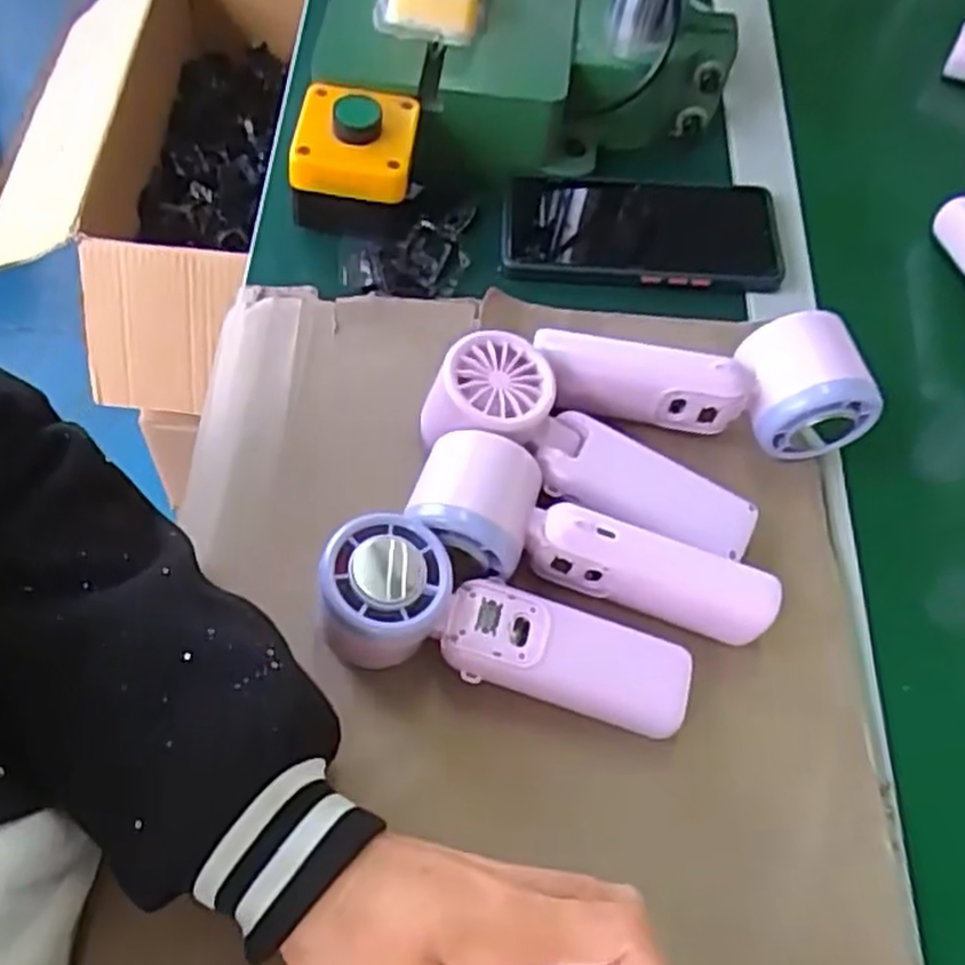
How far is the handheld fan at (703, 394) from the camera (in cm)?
42.6
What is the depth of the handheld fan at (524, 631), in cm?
36.7
